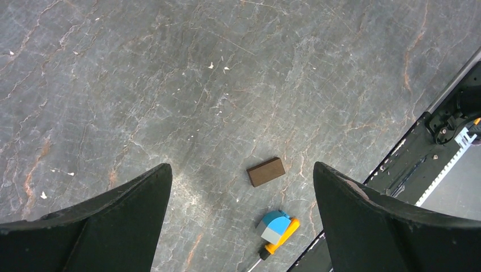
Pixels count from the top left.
**How broad is the small brown block?**
That'd be about 32mm.

**The length of the small brown block is what?**
59mm, roughly.

**depth of the orange screwdriver**
Around 416mm.

